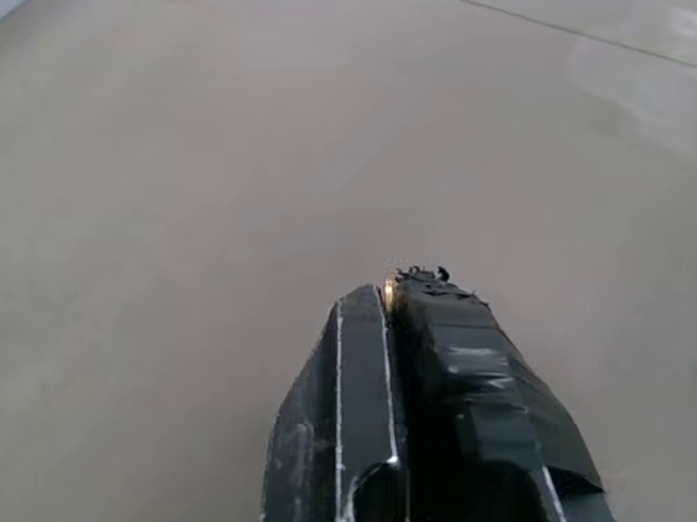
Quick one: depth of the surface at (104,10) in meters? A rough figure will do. 0.19
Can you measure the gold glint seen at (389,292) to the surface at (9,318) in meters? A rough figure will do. 0.10
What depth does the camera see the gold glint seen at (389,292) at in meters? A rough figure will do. 0.09
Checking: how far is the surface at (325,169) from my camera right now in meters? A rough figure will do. 0.15
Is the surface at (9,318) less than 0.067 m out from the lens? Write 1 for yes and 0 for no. 0
